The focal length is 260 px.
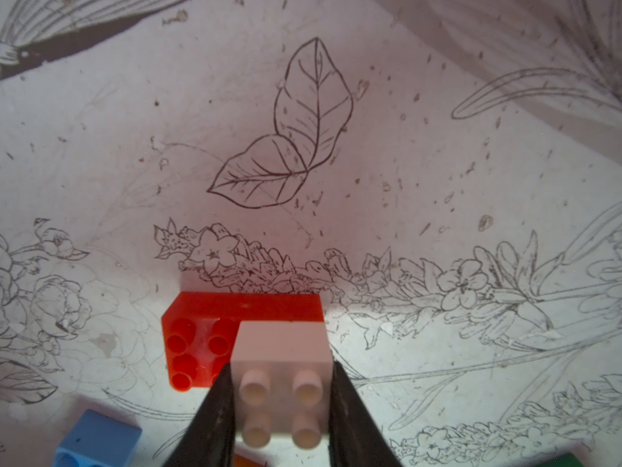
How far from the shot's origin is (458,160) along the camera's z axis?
0.107 meters

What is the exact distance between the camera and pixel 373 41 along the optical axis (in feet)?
0.308

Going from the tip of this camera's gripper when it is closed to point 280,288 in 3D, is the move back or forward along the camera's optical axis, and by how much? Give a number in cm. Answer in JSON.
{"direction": "forward", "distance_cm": 2.1}

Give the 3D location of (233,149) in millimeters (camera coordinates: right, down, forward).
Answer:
(-31, -31, 99)

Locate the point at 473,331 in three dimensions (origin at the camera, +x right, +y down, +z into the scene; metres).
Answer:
(0.072, 0.041, 0.129)

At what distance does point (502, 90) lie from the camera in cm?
10.2

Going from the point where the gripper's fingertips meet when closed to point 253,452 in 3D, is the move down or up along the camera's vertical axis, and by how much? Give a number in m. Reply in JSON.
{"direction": "down", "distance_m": 0.061}

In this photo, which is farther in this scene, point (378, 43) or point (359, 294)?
point (359, 294)

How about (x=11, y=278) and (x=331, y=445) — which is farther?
(x=11, y=278)

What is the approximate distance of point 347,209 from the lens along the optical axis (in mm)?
109

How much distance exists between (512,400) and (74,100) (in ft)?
0.752

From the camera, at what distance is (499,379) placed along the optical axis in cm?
13.7

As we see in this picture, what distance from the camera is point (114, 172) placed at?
3.85 inches

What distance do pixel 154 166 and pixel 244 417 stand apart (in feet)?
0.299

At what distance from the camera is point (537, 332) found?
0.131m

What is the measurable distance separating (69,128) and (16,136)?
2.3cm

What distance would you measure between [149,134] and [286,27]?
0.063m

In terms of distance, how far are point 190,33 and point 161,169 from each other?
0.155 ft

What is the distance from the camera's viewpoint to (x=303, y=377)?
8.0 cm

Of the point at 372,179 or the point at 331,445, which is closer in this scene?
the point at 331,445

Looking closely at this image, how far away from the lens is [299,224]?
11.0 cm

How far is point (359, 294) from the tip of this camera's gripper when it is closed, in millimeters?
46

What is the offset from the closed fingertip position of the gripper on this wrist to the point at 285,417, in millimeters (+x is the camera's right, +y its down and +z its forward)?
(2, 5, -12)

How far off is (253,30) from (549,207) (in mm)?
130

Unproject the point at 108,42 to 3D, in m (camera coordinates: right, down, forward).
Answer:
(-0.074, -0.065, 0.086)
